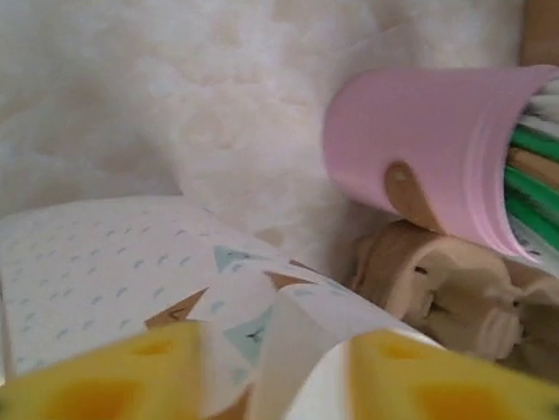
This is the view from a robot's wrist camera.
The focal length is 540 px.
[request] Taking the gripper as zero, is the brown cup carrier at (483, 305)'s sideways error toward the camera's right or left?
[A] right [B] left
[reply] A
[request] To close up the packing gap between the gripper and the brown cup carrier at (483, 305), which direction should the brown cup carrier at (483, 305) be pushed, as seen from the camera, right or left?
[A] left [B] right
[reply] A
[request] Trimming the image upward from its lower edge, which of the brown cup carrier at (483, 305) or the pink cup at (441, 121) is the first to be trimmed off?
[A] the pink cup [B] the brown cup carrier
[reply] B
